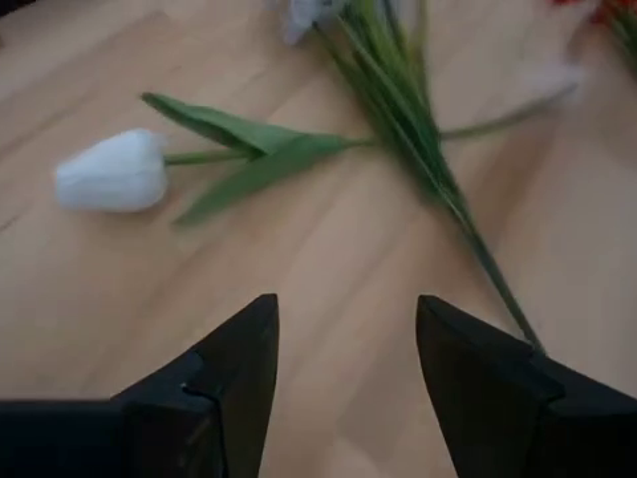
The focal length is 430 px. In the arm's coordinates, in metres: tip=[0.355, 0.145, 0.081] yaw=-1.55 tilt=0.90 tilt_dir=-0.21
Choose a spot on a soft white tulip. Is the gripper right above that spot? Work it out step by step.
Soft white tulip: pixel (113, 173)
Where the gripper would land: (286, 383)
Error right in the image ≈ -0.080 m
Error up in the image ≈ 0.070 m
Image right, in the arm's axes = (cos(yaw), sin(yaw)) = (cos(-1.55), sin(-1.55)) = (0.021, -1.000)
Image up, in the arm's axes = (-sin(yaw), cos(yaw)) = (1.000, 0.021)
Move = error right × image right + error up × image up = -0.080 × (0.021, -1.000) + 0.070 × (1.000, 0.021) = (0.068, 0.081) m
New position = tip + move = (0.355, 0.145) + (0.068, 0.081) = (0.423, 0.226) m
Distance to move = √(0.068² + 0.081²) = 0.106 m
Lined up (within 0.02 m)? 0.106 ≥ 0.02, so no
